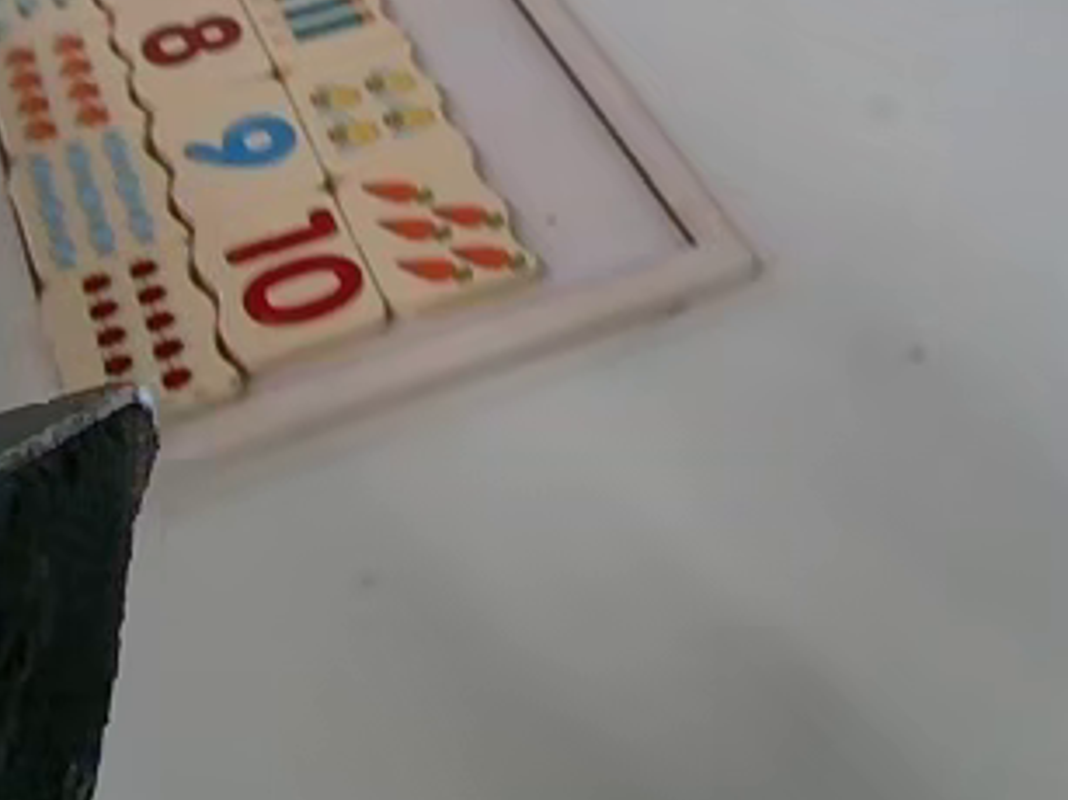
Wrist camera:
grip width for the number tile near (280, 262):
27 millimetres
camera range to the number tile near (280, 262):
243 millimetres
